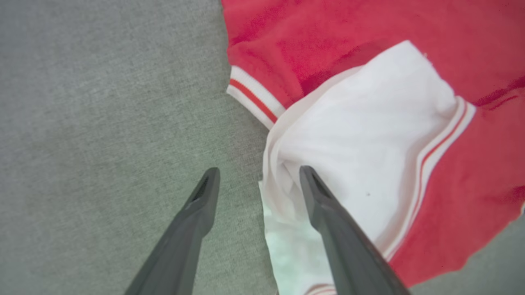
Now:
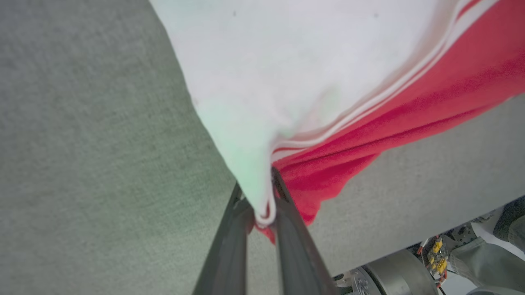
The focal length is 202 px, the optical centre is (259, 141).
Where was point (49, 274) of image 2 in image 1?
out of view
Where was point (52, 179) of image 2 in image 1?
out of view
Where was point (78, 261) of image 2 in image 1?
out of view
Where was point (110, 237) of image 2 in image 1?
out of view
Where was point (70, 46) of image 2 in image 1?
[114, 240]
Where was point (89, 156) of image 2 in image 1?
out of view
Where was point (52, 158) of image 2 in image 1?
out of view
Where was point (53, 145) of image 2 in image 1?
out of view
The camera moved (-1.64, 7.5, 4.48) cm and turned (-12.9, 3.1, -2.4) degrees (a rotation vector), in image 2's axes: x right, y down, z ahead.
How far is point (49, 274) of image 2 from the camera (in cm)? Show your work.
Same point in image 1: out of view, so can't triangulate
Estimated depth ≈ 12.8 cm
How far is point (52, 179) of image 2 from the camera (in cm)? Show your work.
Same point in image 1: out of view, so can't triangulate
Estimated depth ≈ 10.6 cm
